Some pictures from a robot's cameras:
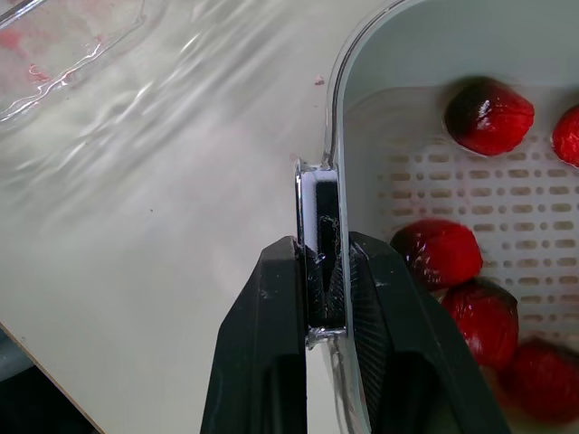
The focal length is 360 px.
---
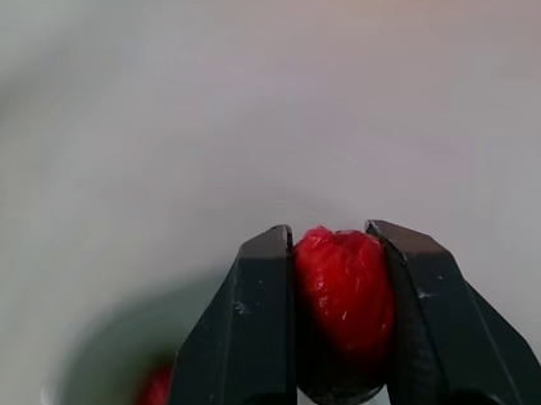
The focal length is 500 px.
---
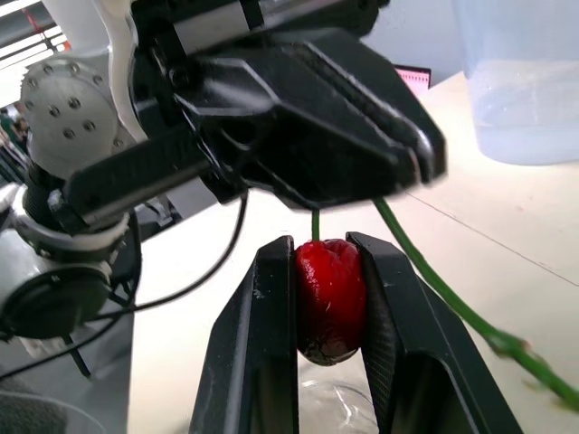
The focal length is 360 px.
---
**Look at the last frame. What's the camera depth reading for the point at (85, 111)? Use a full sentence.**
From the lens, the point at (85, 111) is about 166 millimetres away.

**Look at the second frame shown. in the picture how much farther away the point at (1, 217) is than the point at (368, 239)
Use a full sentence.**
The difference in camera distance, the point at (1, 217) minus the point at (368, 239), is 213 millimetres.

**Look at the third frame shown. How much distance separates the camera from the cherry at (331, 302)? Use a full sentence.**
Along the camera's viewing axis, the cherry at (331, 302) is 72 millimetres out.

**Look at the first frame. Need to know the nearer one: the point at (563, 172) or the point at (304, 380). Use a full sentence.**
Checking the point at (563, 172) against the point at (304, 380), the one with less depth is the point at (304, 380).

